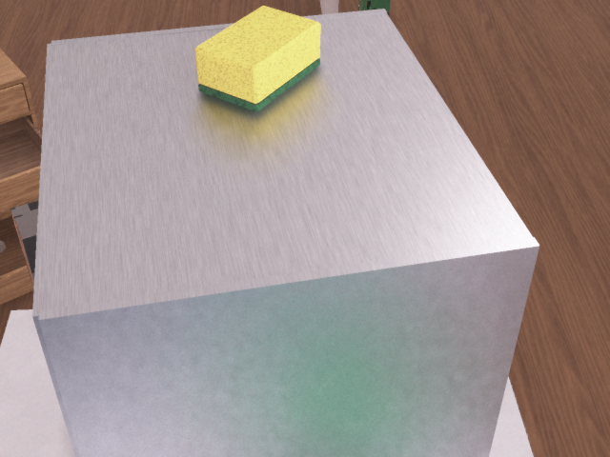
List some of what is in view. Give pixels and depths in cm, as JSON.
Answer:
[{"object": "sponge", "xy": [258, 57], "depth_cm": 58.8}]

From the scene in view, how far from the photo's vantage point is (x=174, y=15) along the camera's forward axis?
12.235ft

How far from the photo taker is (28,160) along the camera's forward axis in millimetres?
2309

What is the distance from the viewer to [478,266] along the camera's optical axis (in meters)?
0.488

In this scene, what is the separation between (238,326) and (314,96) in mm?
214

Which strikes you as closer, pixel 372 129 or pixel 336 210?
pixel 336 210

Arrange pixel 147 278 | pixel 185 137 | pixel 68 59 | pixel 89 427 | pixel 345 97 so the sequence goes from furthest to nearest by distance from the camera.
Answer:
pixel 68 59
pixel 345 97
pixel 185 137
pixel 89 427
pixel 147 278

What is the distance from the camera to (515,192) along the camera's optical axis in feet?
8.934

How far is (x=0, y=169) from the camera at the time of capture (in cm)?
227.4

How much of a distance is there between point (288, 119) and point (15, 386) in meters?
0.622

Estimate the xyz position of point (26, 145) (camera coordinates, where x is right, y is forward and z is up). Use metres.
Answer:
(-0.798, 2.366, 0.239)

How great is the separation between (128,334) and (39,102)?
2.901 m

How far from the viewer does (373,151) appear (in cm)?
56.3

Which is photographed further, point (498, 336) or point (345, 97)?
point (345, 97)

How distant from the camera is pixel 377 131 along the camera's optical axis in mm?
581

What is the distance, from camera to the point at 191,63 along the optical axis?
2.156 feet

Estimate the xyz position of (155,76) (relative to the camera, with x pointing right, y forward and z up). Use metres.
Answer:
(-0.116, 0.641, 0.118)

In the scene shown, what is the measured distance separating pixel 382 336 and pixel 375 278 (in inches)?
2.02
